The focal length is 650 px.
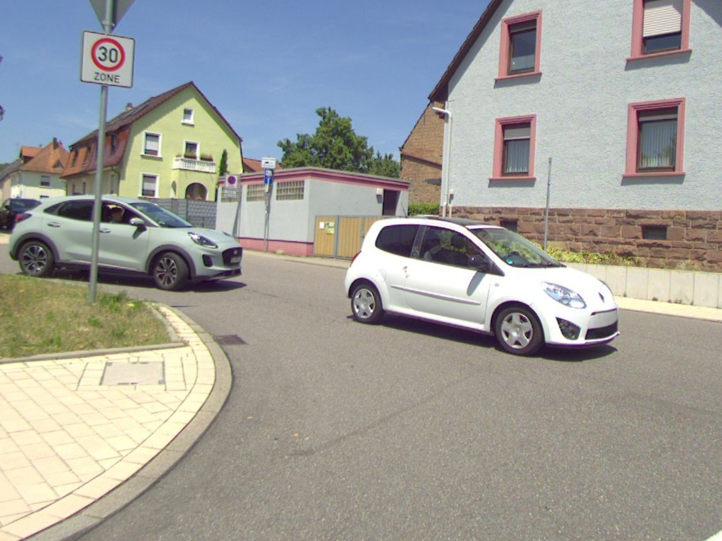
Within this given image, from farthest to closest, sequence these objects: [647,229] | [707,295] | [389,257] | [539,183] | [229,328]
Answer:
[539,183] → [647,229] → [707,295] → [389,257] → [229,328]

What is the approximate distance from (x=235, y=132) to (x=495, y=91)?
3379cm

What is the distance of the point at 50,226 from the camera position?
454 inches

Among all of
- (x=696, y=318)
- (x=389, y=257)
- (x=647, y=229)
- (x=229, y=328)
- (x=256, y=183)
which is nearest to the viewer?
(x=229, y=328)

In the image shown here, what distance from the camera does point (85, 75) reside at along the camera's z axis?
24.7 ft

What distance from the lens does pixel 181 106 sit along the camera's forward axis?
46.9m

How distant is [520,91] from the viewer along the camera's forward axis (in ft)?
59.1

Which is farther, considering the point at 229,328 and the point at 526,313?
the point at 229,328

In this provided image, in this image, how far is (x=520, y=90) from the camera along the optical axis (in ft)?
59.1

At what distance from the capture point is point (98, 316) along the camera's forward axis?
7342 millimetres

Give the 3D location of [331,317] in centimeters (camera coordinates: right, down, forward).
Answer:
(-41, 64, 922)

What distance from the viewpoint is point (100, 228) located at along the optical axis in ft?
37.4

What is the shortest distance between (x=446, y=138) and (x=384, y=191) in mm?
7163

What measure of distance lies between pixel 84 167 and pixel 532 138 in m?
43.2

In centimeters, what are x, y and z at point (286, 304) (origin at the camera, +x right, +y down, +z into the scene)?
(-116, 51, 1021)

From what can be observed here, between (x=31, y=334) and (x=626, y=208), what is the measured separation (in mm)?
13650

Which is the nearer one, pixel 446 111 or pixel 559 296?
pixel 559 296

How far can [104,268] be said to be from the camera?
37.5 ft

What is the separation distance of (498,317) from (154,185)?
42.5m

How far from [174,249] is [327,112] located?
1622 inches

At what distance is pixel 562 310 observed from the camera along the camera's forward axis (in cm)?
708

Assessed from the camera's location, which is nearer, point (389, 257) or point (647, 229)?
point (389, 257)

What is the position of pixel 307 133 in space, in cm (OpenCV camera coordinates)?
(-416, -1030, 5025)
